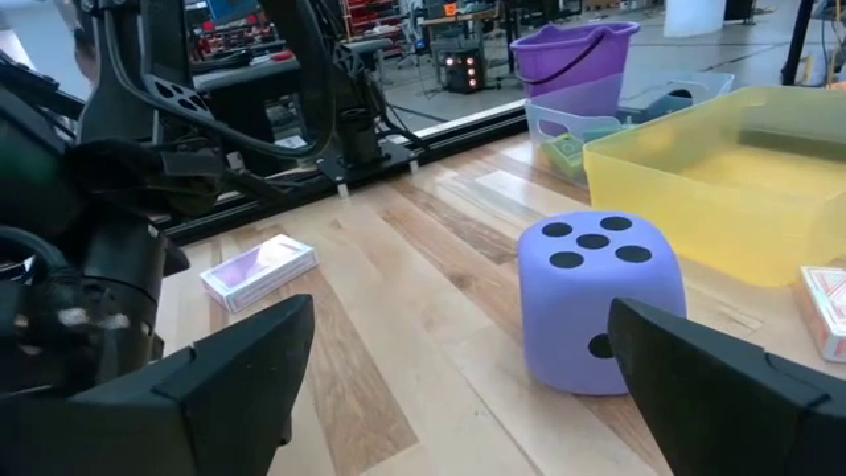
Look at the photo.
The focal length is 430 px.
Compared with the jaws, the purple die @ (598, 257) is off to the right.
The forward distance from the fingertips along the gripper's axis to the purple die @ (598, 257) is 10.6 centimeters.
